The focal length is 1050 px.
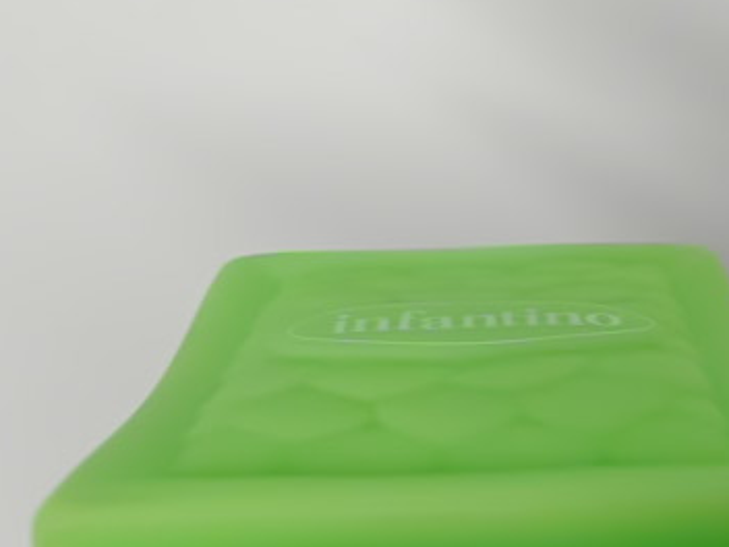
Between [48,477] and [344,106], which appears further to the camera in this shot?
[48,477]

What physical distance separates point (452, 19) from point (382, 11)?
0.02 meters

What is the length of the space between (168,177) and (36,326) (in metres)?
0.06

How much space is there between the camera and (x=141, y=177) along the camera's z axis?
0.28 metres

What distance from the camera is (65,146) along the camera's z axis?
0.28 metres

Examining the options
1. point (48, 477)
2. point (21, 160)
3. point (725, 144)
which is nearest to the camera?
point (725, 144)

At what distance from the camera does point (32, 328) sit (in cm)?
29.6

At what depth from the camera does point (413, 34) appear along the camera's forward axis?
260 millimetres

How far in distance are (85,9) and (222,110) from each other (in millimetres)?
40

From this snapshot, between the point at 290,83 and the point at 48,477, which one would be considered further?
the point at 48,477

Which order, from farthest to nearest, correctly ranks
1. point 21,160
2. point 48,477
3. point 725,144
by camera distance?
1. point 48,477
2. point 21,160
3. point 725,144

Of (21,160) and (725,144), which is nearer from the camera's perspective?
(725,144)

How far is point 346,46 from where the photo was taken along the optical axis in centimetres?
26.3

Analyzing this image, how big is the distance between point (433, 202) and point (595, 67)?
0.05 metres

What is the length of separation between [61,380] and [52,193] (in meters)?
0.05

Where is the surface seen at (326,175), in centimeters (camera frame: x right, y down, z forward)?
(-1.0, -2.6, 27.4)

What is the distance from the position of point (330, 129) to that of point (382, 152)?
0.01 m

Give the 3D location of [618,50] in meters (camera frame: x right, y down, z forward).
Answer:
(0.063, -0.056, 0.256)

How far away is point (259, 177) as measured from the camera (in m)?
0.28

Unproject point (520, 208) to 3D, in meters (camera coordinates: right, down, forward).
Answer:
(0.041, -0.017, 0.271)

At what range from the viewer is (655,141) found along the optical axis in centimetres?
26.2

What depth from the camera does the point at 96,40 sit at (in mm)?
269

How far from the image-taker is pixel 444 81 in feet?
0.86
